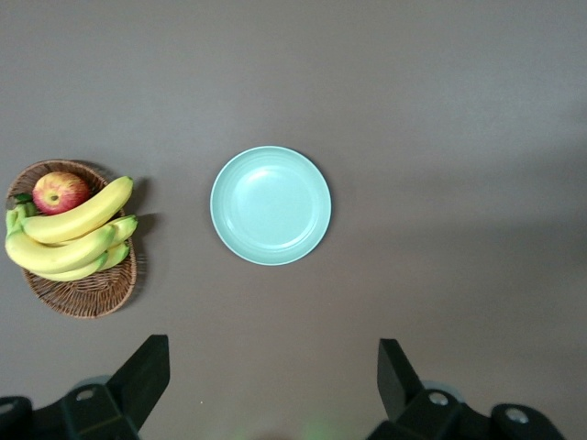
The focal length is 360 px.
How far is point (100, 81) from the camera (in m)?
0.576
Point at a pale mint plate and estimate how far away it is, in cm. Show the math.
Position in the image: (271, 206)
Endpoints: (210, 205), (331, 205)
Size in pixels = 331 - 210 = 121 px
Actual size ~ 20.0 cm
Distance from the camera = focal length * actual size / size in pixels = 360 * 20.0 / 121 = 59.5 cm
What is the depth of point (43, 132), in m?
0.596
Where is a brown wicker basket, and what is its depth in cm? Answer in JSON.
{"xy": [82, 297], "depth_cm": 64.3}
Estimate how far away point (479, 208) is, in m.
0.597
